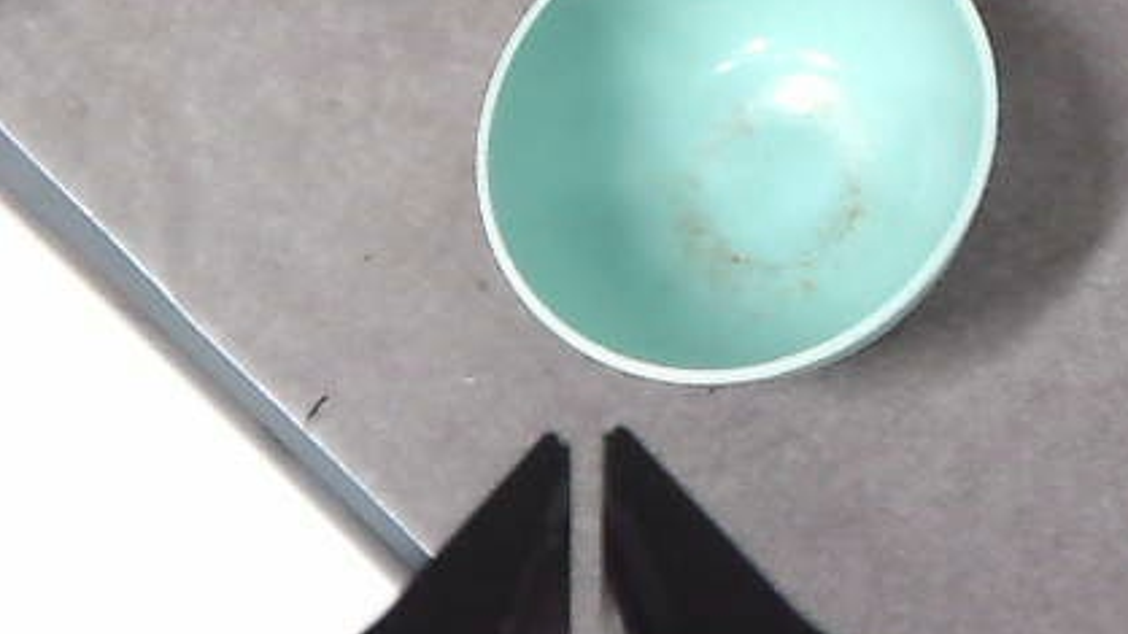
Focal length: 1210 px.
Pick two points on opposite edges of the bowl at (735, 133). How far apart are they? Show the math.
Actual size ≈ 11.6 cm
Edge pixels: (478, 138), (997, 138)
Size in pixels = 997 - 478 = 519 px
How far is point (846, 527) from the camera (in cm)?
28.8
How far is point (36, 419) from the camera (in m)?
0.390
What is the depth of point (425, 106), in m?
0.376
